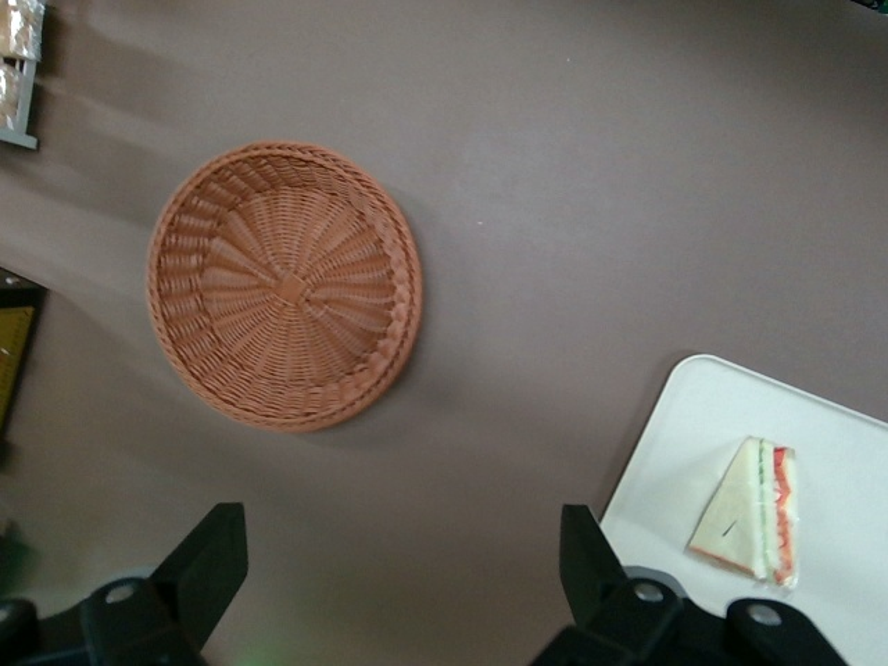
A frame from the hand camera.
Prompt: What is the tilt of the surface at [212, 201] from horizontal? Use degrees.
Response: 56 degrees.

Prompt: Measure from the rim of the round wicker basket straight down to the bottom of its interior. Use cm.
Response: 4.2 centimeters.

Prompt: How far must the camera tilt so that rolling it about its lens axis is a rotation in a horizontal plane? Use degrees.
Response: 9 degrees.

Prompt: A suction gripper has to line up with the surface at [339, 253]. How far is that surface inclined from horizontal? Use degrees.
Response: 1 degree.

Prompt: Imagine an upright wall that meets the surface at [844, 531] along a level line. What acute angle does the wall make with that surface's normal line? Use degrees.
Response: 0 degrees.

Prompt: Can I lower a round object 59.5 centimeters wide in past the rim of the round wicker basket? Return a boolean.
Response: False

